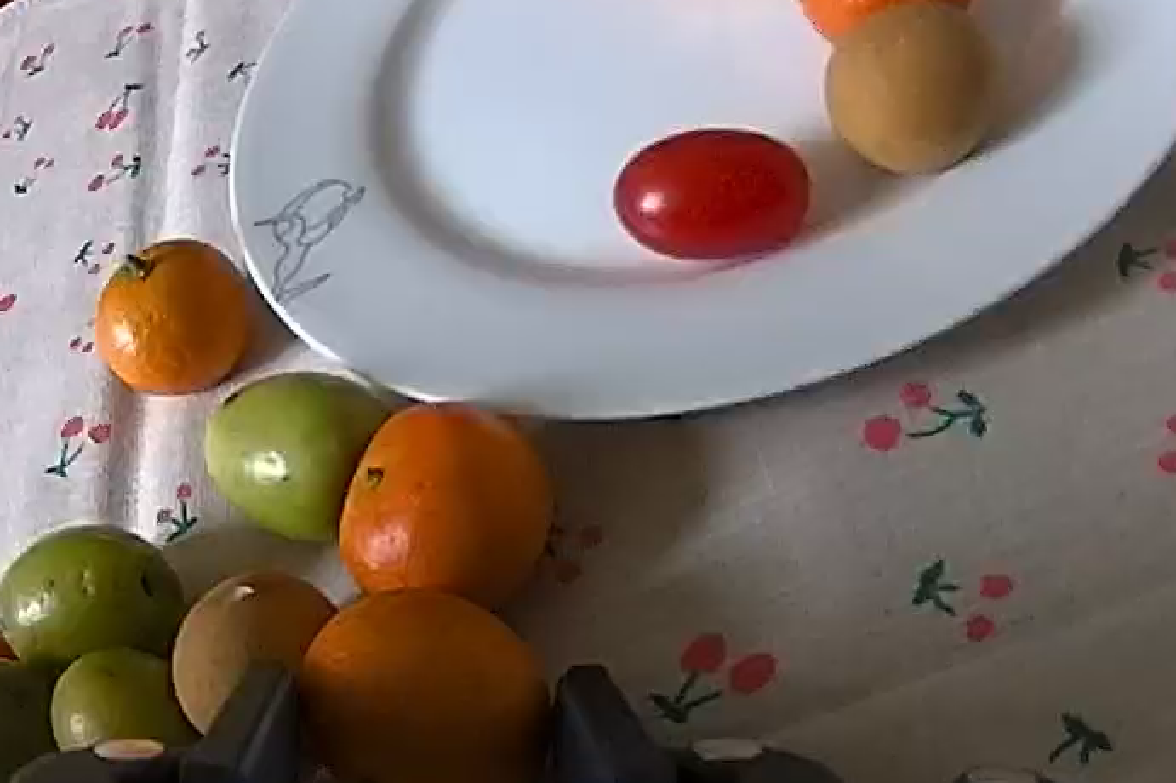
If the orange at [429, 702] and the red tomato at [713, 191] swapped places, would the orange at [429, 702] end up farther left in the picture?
No
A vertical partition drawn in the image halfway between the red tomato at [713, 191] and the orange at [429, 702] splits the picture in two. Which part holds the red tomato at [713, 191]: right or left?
Right
